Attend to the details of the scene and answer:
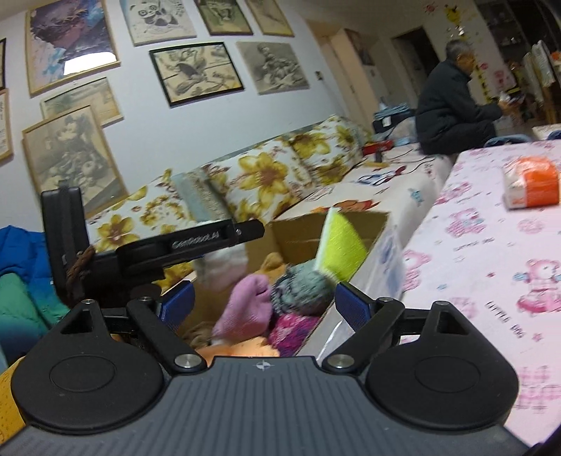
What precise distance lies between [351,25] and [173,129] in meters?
2.585

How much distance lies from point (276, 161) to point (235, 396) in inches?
41.24

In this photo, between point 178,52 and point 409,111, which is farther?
point 409,111

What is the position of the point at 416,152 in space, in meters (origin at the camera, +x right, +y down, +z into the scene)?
(0.829, -0.386, 1.234)

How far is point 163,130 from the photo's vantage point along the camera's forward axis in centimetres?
102.4

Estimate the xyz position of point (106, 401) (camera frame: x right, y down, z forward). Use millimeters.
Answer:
(-32, 36, 35)

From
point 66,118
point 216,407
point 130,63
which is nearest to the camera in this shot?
point 216,407

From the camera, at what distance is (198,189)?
1.010m

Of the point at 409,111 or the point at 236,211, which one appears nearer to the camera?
the point at 236,211

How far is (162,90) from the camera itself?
1013 millimetres

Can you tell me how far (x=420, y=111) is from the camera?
3.564 feet

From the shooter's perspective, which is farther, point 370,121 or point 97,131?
point 370,121

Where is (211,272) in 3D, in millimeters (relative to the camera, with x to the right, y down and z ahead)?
(-50, 46, 232)

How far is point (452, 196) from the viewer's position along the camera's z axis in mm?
474

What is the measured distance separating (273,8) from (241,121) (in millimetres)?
1119

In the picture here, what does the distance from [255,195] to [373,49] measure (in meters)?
3.021

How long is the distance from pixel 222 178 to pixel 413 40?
12.551 ft

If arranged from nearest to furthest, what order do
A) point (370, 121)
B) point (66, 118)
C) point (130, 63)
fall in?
point (66, 118)
point (130, 63)
point (370, 121)

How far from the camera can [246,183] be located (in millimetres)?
974

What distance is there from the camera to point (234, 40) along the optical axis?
4.126 ft

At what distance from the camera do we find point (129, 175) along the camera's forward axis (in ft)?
3.062

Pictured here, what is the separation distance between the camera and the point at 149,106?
97.8 centimetres

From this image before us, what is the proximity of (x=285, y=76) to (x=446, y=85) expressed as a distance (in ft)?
3.248
